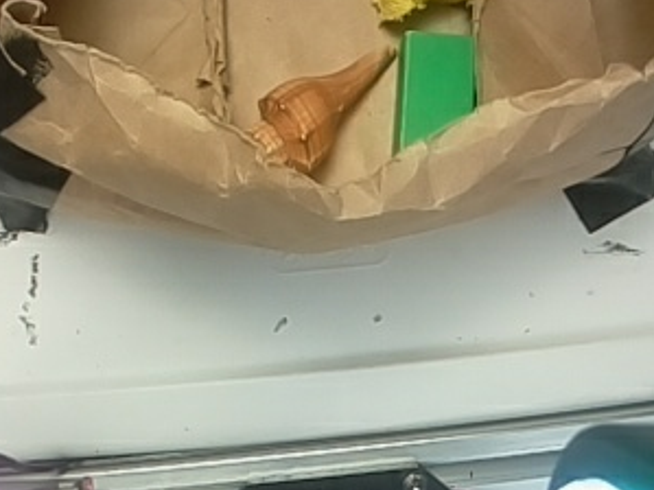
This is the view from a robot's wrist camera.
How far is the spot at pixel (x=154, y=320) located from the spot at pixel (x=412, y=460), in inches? 4.6 inches
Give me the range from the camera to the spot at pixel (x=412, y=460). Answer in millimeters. 290 millimeters
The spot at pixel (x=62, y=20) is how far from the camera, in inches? 11.6 inches
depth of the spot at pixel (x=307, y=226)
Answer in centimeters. 18.2 centimeters
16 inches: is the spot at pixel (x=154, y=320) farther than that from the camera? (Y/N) N
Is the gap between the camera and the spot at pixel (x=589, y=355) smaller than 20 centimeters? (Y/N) N
